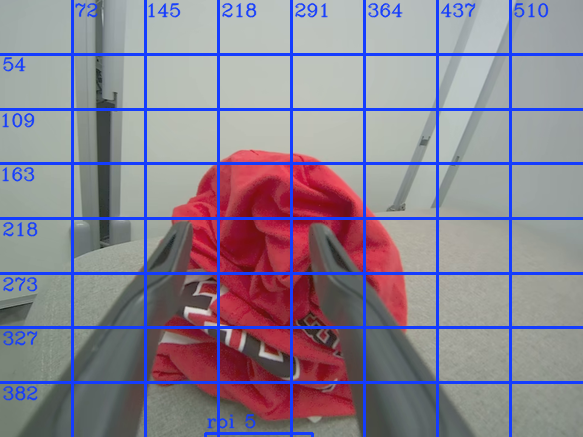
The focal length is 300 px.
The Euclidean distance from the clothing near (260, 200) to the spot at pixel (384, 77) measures 0.928m.
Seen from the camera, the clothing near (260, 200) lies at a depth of 0.147m.
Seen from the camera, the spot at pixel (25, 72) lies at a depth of 0.403m.
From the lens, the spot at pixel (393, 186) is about 1.254m away.
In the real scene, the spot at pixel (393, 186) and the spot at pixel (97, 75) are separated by 1.086m, point to point.
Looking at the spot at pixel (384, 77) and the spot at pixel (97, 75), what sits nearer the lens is the spot at pixel (97, 75).
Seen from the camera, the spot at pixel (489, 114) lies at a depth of 1.064m.
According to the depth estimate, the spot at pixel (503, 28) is 0.970m from the camera.
